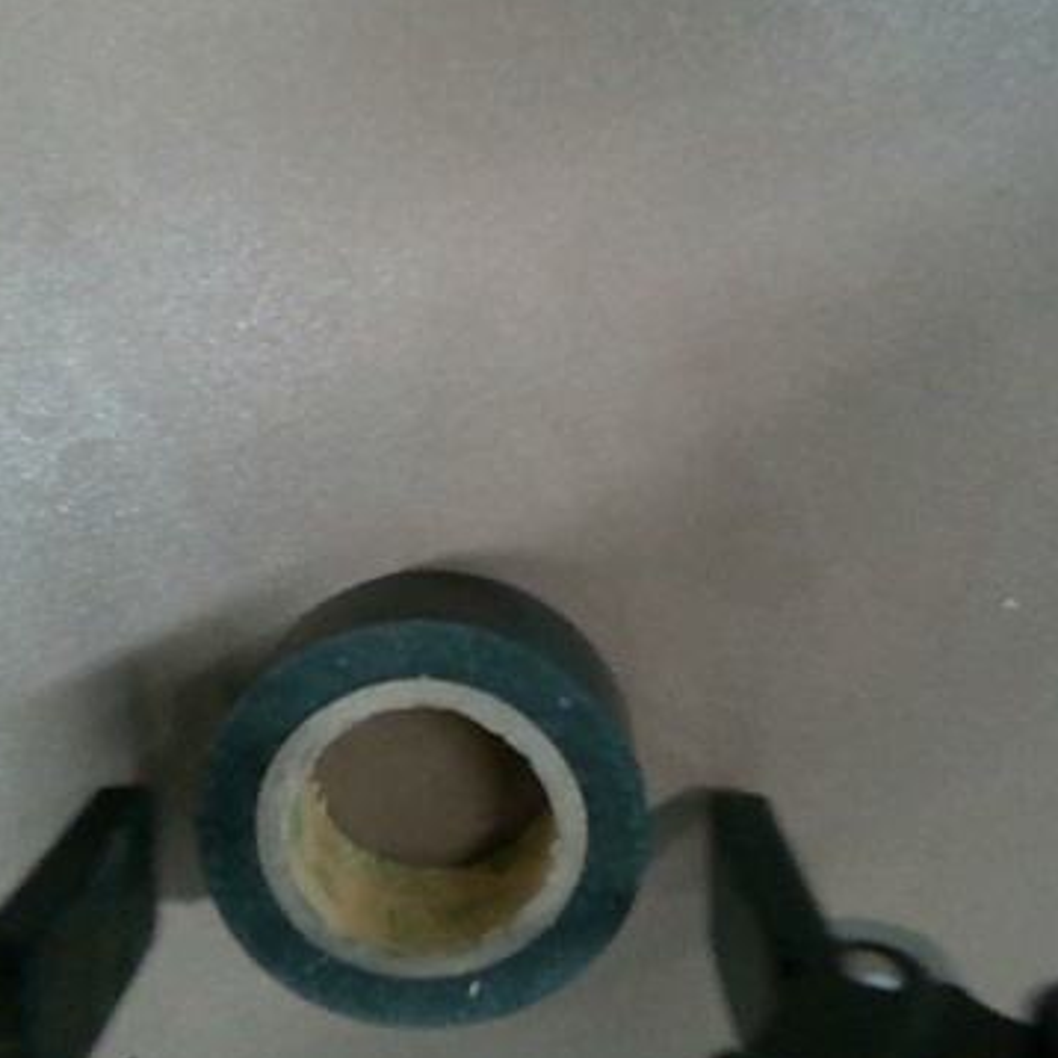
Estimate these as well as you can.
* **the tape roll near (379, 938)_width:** 5.0 centimeters
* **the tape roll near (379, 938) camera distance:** 13.4 centimeters
